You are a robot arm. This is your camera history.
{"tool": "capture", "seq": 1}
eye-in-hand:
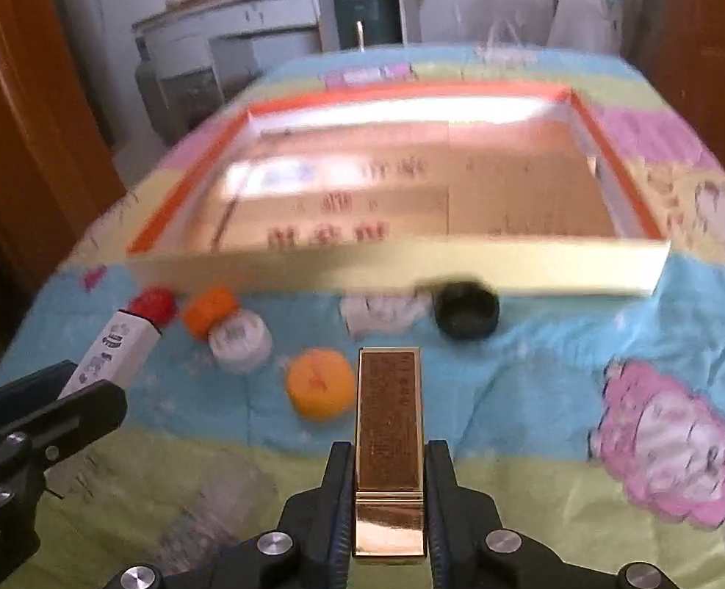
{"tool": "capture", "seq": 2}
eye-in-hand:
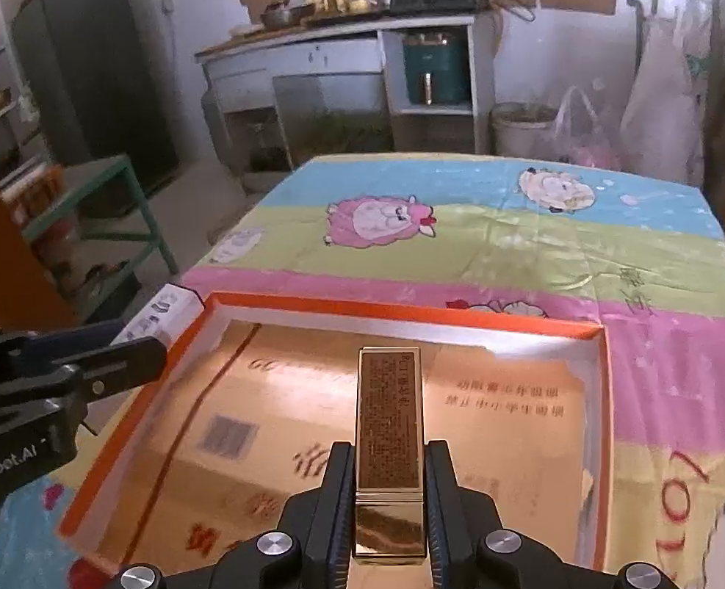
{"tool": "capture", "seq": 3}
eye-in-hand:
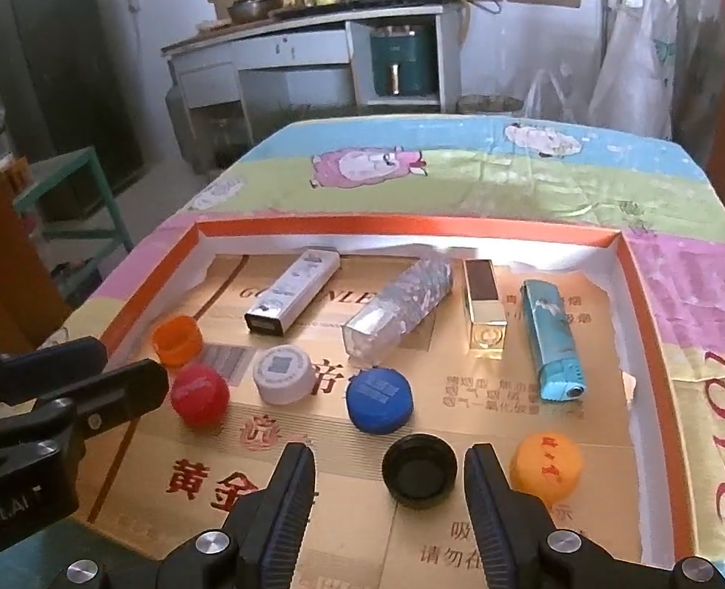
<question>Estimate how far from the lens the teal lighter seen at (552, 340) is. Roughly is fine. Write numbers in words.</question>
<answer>twenty-one centimetres</answer>
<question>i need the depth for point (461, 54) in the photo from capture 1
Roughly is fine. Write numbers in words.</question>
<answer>fifty-six centimetres</answer>
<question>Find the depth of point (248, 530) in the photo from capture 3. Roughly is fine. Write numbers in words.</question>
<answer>eight centimetres</answer>
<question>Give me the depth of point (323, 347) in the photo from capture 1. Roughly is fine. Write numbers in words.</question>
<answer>twenty-one centimetres</answer>
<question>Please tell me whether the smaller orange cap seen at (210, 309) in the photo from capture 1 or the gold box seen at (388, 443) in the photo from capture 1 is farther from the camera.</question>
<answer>the smaller orange cap</answer>
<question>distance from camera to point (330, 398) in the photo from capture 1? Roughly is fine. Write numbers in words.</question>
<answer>eighteen centimetres</answer>
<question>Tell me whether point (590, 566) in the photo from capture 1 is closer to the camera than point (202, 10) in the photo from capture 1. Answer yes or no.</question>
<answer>yes</answer>
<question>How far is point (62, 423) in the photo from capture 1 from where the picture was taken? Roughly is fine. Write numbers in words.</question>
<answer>twelve centimetres</answer>
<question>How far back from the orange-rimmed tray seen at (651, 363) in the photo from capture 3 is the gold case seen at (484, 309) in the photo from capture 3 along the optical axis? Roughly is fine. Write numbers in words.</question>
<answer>five centimetres</answer>
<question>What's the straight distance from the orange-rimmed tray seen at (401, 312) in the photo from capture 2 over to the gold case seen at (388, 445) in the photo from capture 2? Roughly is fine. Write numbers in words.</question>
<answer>twenty centimetres</answer>
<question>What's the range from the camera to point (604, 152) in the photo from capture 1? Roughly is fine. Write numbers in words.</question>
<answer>twenty-seven centimetres</answer>
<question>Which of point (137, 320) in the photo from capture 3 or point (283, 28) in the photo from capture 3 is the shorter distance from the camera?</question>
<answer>point (137, 320) in the photo from capture 3</answer>
